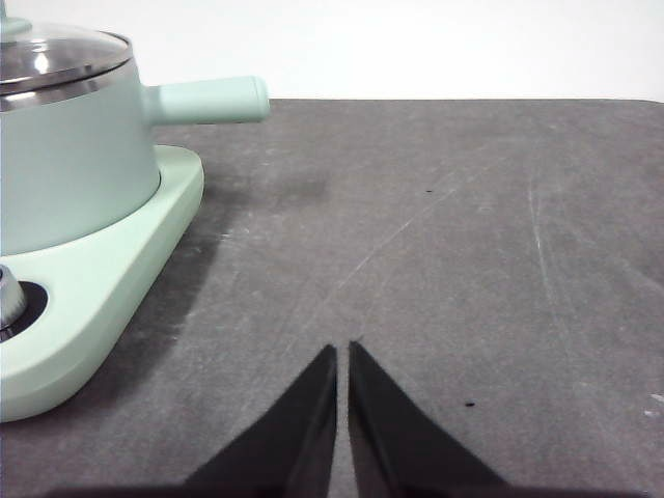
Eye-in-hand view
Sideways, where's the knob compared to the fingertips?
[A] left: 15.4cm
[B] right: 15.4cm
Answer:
[A]
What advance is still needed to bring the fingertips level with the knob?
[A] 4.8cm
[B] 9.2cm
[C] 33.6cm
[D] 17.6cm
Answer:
[B]
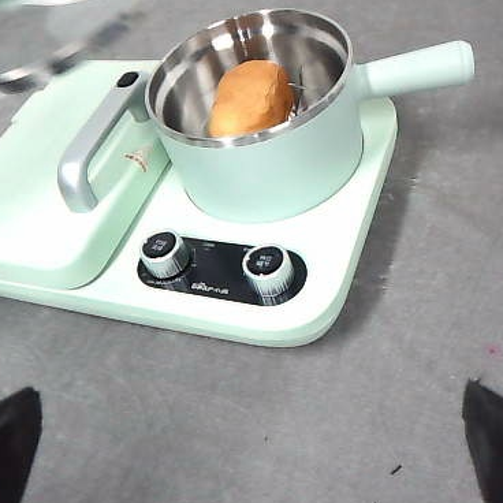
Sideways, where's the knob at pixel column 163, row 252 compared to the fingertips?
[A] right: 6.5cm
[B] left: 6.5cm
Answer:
[B]
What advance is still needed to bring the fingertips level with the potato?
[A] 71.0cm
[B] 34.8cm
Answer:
[B]
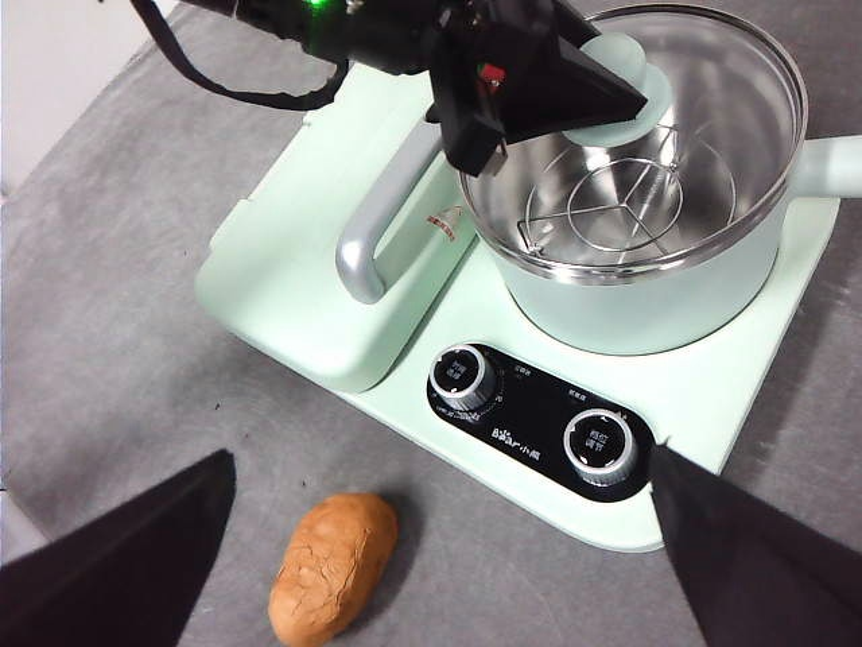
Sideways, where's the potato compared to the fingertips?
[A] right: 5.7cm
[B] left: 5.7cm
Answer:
[B]
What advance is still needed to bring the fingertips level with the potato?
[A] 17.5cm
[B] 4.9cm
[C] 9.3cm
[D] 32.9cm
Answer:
[A]
